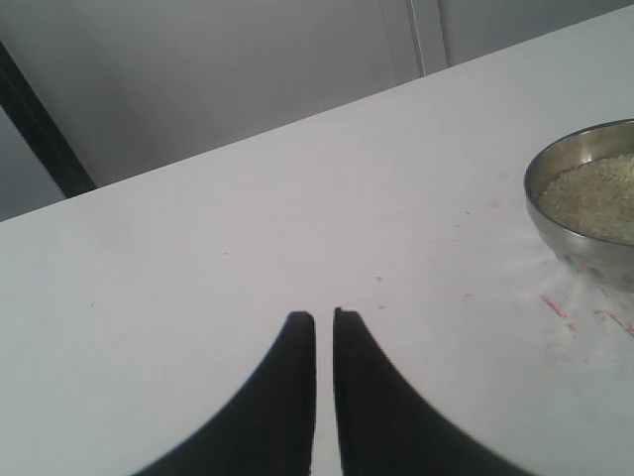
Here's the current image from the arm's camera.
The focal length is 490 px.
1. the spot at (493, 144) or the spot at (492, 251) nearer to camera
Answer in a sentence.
Measured from the camera, the closer of the spot at (493, 144) and the spot at (492, 251) is the spot at (492, 251).
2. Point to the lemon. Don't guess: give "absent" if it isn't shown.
absent
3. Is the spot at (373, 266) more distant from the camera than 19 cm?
yes
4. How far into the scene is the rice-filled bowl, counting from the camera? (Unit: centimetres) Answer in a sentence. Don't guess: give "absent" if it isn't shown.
Along the camera's viewing axis, the rice-filled bowl is 37.7 cm out.
